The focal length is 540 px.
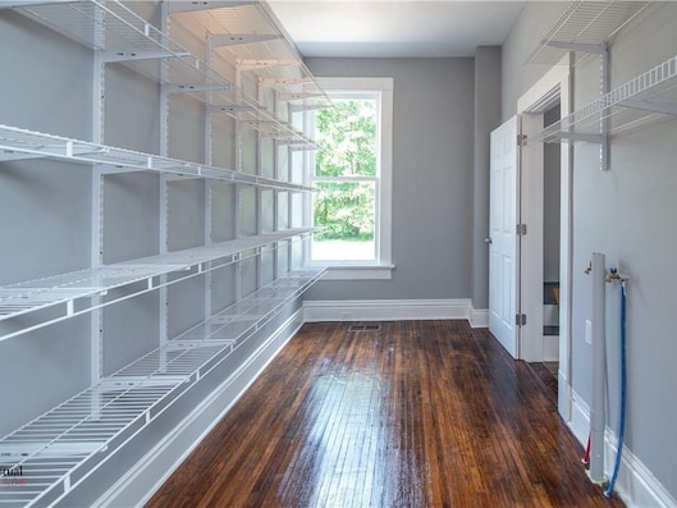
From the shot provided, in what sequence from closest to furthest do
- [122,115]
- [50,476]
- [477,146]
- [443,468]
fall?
[50,476], [122,115], [443,468], [477,146]

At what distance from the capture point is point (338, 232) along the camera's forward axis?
18.6 ft

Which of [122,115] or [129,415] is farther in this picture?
[122,115]

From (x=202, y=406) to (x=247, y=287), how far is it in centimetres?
104

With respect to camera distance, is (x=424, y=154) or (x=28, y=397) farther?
(x=424, y=154)

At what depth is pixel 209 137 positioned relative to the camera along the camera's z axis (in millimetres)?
2769

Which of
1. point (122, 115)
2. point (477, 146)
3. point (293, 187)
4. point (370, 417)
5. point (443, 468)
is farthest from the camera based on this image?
point (477, 146)

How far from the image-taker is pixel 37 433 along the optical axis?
1.42 metres

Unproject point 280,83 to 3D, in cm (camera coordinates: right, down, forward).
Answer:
(-41, -122, 384)

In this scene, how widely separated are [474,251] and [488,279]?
0.31 metres

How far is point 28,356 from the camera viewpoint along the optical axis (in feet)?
4.81

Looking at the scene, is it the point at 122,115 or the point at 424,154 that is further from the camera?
the point at 424,154

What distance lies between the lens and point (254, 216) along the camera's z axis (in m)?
3.70

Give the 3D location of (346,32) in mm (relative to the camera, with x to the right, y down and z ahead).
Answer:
(68, -1935, 4683)

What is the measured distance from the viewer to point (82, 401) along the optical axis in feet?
5.44

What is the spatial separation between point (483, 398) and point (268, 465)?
1.47 meters

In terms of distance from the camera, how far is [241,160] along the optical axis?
3.37m

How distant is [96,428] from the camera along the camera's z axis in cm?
147

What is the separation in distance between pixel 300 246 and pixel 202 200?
106 inches

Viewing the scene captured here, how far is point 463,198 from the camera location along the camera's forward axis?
18.1 ft

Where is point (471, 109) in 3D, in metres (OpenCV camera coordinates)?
(1.36, -1.48, 5.47)

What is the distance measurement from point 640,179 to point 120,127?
1947mm

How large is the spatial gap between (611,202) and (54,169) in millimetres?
2144
